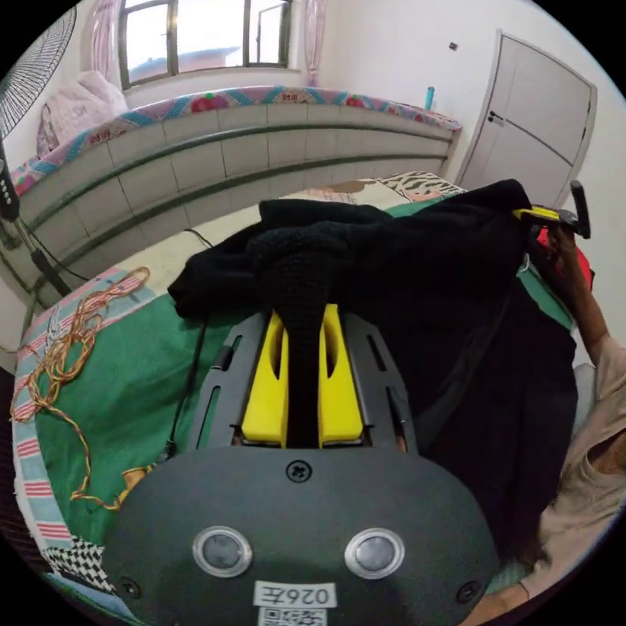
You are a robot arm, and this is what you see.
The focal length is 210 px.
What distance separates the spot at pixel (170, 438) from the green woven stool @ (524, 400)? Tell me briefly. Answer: I'd need a view that shows the green woven stool, and this one doesn't.
